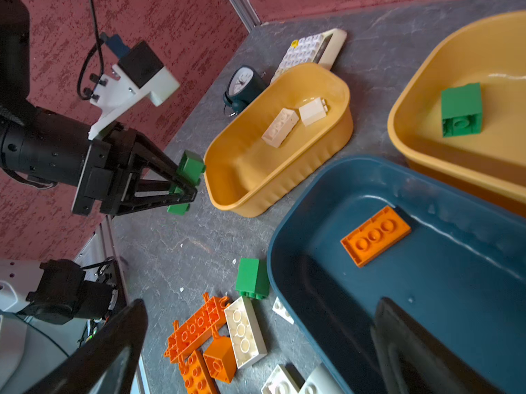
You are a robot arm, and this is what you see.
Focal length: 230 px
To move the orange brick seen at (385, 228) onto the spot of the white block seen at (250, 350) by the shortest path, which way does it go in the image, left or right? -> Left
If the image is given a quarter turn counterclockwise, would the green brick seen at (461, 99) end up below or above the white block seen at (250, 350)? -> Above
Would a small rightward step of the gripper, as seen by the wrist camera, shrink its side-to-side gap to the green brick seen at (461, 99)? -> Yes
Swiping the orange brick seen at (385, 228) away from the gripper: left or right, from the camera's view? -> Right
